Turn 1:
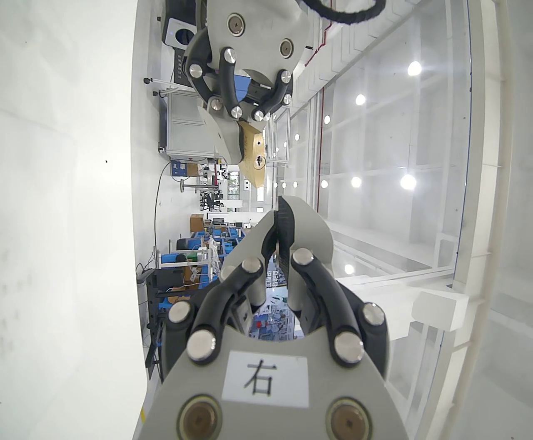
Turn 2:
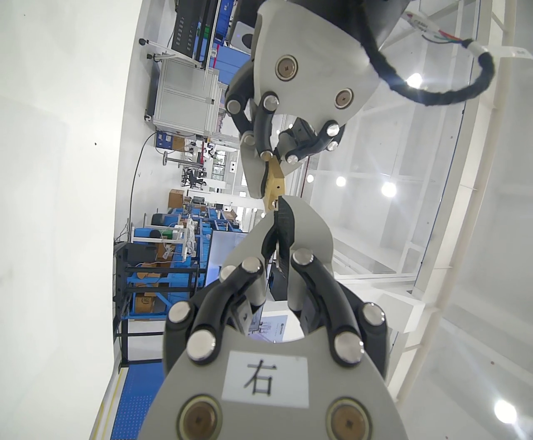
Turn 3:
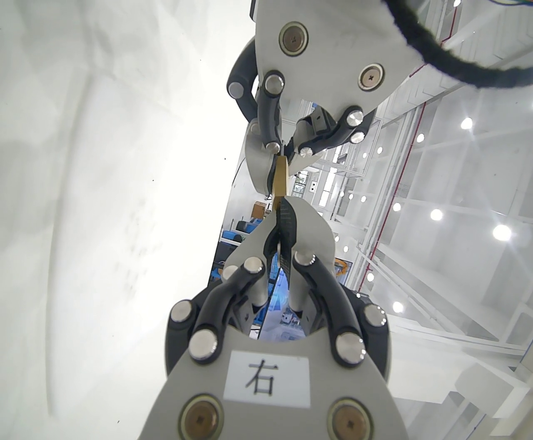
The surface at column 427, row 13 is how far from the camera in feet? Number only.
17.0
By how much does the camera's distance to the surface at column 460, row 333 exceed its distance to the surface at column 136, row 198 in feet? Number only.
12.4
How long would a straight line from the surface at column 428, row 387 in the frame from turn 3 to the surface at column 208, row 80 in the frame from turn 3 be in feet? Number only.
17.0
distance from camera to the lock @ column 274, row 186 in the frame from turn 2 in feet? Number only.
0.5
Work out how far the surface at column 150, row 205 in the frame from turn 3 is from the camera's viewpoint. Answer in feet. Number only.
0.7
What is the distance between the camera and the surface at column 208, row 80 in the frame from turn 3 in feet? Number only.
0.8
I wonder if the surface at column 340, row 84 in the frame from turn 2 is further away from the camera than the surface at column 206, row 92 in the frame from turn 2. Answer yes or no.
no
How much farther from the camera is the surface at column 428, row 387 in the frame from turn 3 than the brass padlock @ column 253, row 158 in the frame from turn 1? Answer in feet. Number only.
9.7
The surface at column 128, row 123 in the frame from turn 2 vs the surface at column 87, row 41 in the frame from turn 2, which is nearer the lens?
surface at column 87, row 41 in the frame from turn 2
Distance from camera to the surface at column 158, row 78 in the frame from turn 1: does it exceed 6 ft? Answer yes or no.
yes
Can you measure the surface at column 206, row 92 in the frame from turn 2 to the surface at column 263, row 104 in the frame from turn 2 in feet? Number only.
11.2
